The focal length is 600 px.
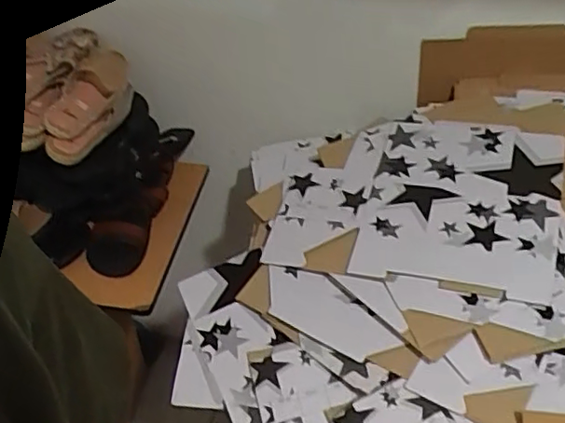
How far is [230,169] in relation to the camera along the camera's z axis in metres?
1.378

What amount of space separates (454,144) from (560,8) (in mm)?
342

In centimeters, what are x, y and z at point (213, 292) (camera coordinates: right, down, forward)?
(-11.1, 12.9, 95.0)

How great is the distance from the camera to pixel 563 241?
2.775ft

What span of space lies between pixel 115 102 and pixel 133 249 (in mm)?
278

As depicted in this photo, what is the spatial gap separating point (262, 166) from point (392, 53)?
32.1 cm

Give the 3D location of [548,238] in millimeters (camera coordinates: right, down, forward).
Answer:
(379, 38, 849)

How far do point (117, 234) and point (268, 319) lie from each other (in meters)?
0.359

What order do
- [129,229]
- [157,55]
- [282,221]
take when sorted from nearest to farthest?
[282,221] → [129,229] → [157,55]

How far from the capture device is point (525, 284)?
805 mm

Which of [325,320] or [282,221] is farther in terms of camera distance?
[282,221]

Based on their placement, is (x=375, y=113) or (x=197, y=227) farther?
(x=197, y=227)

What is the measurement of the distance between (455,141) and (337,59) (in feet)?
0.960

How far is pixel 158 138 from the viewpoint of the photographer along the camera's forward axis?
1.229 metres

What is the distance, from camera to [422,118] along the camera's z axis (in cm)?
107.8

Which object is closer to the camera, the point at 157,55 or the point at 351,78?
the point at 351,78

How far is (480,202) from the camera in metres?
0.913

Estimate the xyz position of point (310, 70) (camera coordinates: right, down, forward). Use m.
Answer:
(0.057, -0.294, 1.240)

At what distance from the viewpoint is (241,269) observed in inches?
38.41

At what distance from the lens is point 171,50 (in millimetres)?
1481

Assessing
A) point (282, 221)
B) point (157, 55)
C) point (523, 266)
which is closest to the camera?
point (523, 266)

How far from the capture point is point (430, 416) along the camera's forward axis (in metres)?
0.744

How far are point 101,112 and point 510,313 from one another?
77.5 cm
